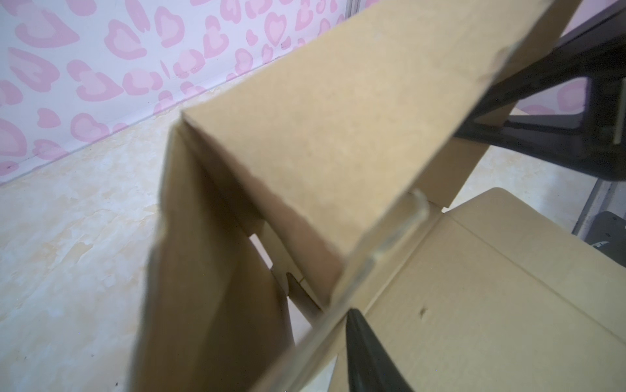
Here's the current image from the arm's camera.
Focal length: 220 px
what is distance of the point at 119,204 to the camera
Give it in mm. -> roughly 378mm
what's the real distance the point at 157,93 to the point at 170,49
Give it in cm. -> roughly 9.6cm
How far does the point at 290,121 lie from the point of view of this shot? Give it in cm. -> roughly 6.3cm
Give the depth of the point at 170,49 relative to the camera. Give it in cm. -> roughly 47.4cm
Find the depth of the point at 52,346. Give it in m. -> roughly 0.272m
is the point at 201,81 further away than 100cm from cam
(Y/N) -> N
